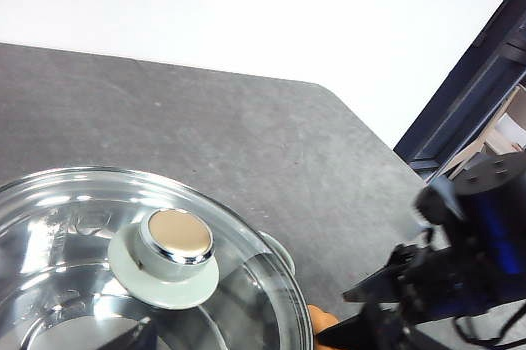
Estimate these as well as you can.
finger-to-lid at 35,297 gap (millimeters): 271
